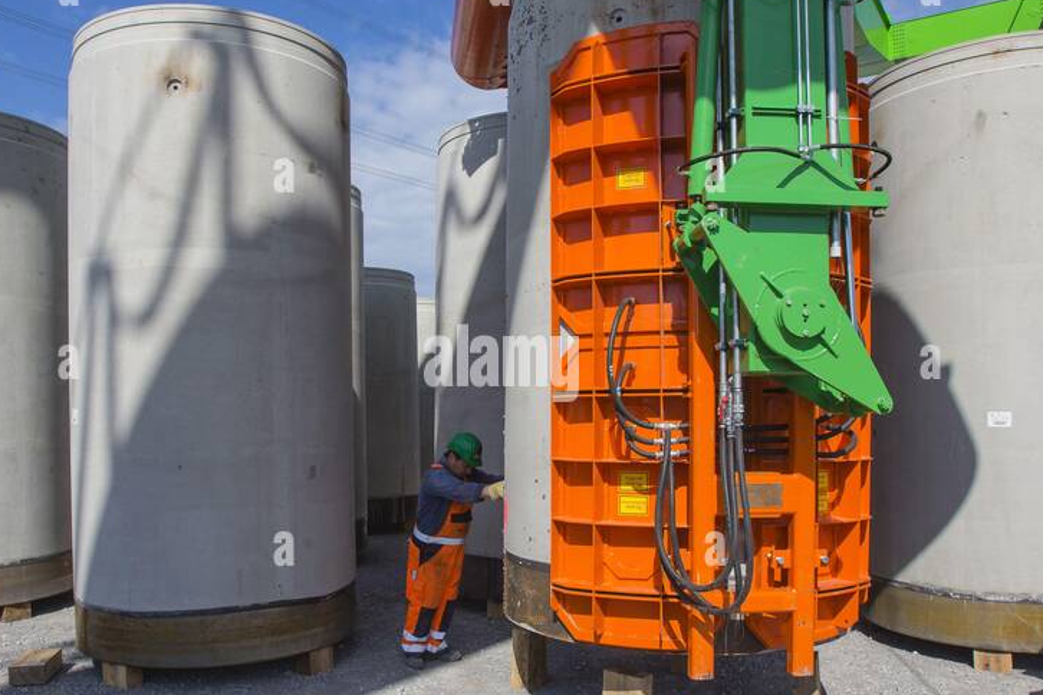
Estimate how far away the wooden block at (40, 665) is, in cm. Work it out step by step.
Edges: (7, 671), (66, 663)
Physical size ~ 40.3 cm
Apparent size = sqrt((66 - 7)**2 + (671 - 663)**2) = 60 px
Focal length ~ 860 px
Distance from the camera = focal length * physical size / apparent size = 860 * 40.3 / 60 = 577.6 cm
